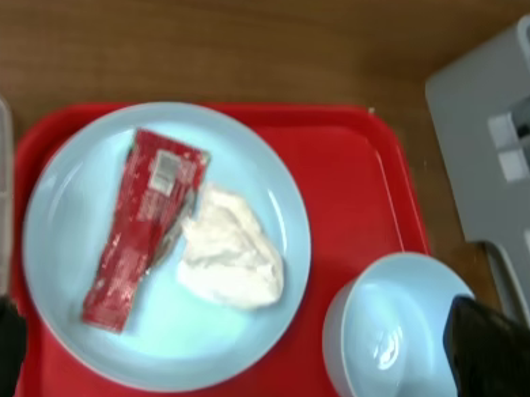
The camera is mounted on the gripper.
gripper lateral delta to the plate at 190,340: left 3 centimeters
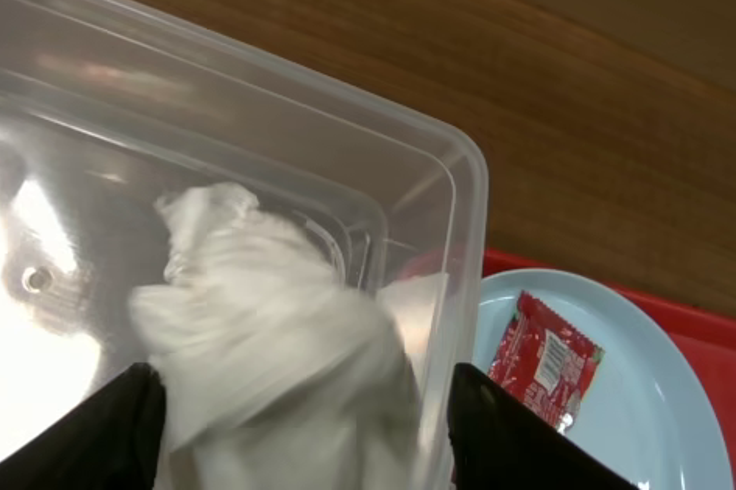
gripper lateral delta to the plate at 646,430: right 18 centimeters
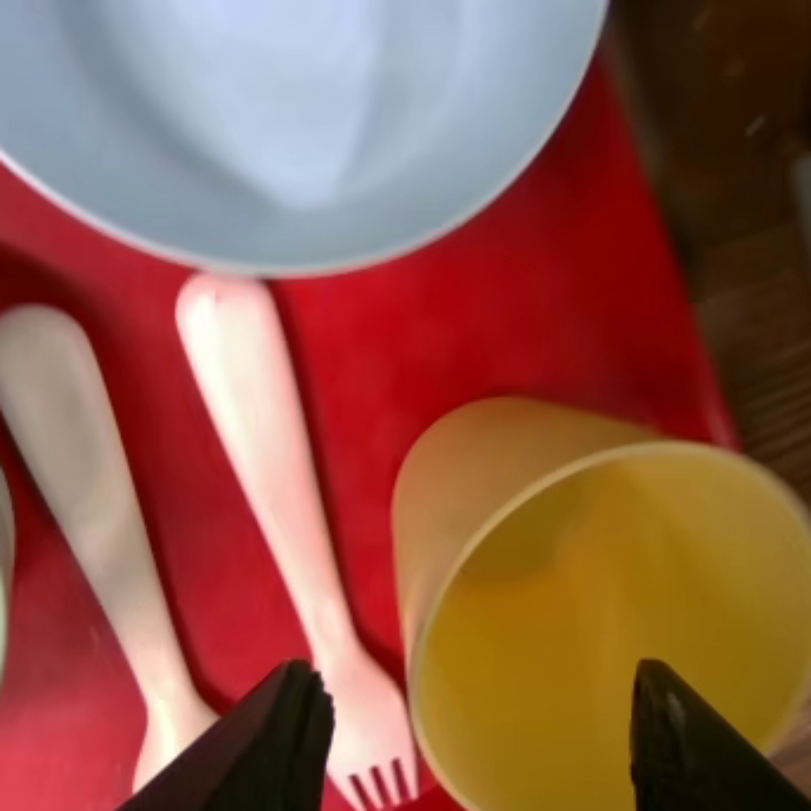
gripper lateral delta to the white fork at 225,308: left 6 centimeters
